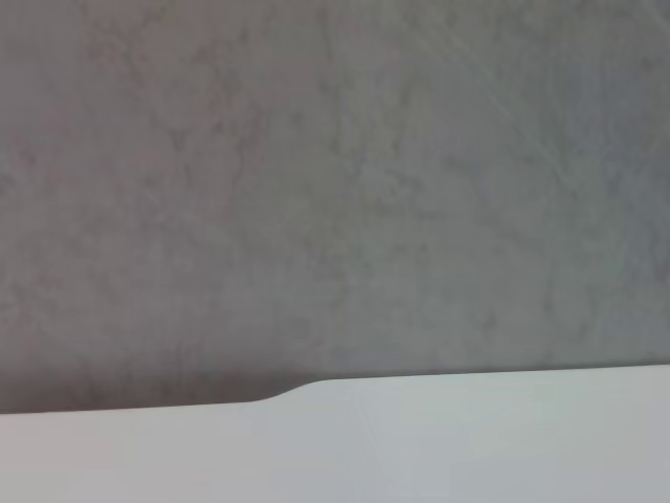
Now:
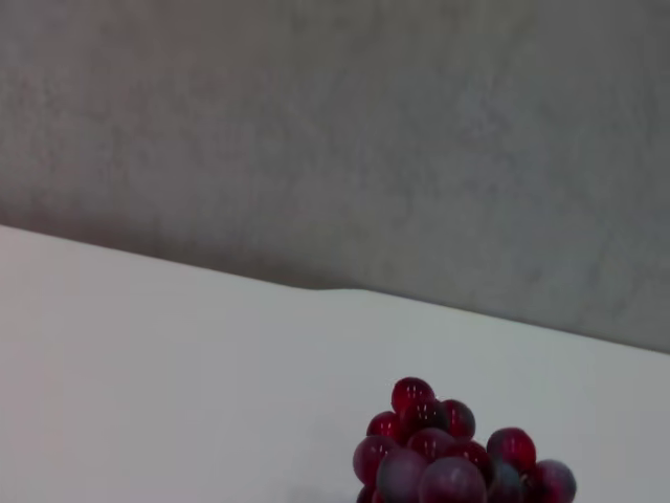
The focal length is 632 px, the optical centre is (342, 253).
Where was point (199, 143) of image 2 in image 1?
[105, 276]
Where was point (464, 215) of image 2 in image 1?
[400, 281]
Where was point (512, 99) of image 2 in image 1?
[415, 157]
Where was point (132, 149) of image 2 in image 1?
[35, 300]
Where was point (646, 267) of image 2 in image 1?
[595, 287]
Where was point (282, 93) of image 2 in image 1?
[178, 207]
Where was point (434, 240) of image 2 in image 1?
[378, 313]
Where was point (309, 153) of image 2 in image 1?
[224, 259]
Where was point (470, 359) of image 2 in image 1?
[444, 439]
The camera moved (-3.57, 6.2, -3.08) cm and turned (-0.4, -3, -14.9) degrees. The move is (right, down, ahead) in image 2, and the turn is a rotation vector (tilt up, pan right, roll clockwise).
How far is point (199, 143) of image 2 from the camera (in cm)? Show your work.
Same point in image 1: (105, 276)
Lens distortion: small
With the camera's turn undone = (105, 276) rotated by (0.4, 3, 14.9) degrees = (144, 215)
Shift in y = 215 − 143 = 72 px
Pixels from centre = 215 − 253 = -38 px
Depth = (focal length × move down − pixels from centre × move ahead) / shift = (632 × 6.2 − (-38) × (-3.08)) / 72 = (3918.4 − 117.04) / 72 = 3801.36 / 72 = 52.8 cm
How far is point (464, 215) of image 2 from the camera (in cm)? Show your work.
Same point in image 1: (400, 281)
Lens distortion: small
With the camera's turn undone = (400, 281) rotated by (0.4, 3, 14.9) degrees = (425, 295)
Shift in y = 295 − 215 = 80 px
Pixels from centre = 295 − 253 = 42 px
Depth = (focal length × move down − pixels from centre × move ahead) / shift = (632 × 6.2 − 42 × (-3.08)) / 80 = (3918.4 − (-129.36)) / 80 = 4047.76 / 80 = 50.6 cm
